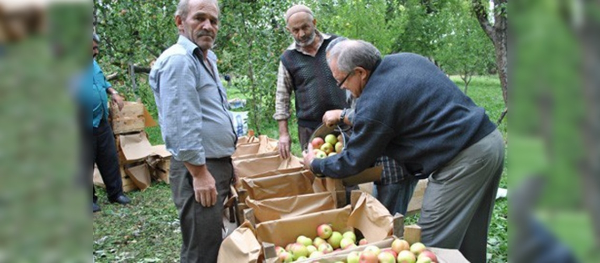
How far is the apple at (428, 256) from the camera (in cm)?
195.1
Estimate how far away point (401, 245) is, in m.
2.02
